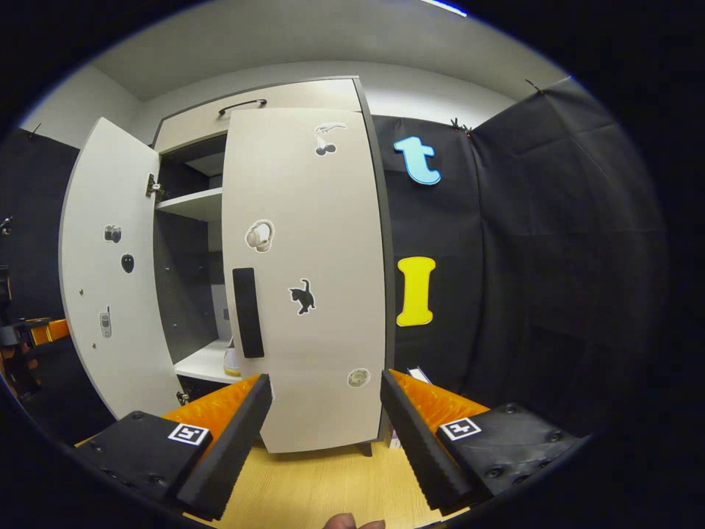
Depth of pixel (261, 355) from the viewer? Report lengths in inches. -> Approximately 13 inches.
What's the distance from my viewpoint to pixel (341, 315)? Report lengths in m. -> 0.37 meters.
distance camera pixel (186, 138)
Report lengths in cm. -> Its depth is about 36 centimeters.
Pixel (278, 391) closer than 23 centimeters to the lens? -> no
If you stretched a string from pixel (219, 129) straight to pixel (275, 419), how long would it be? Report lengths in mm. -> It comes to 693 millimeters.
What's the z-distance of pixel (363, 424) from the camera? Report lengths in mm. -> It's roughly 393 millimeters from the lens.
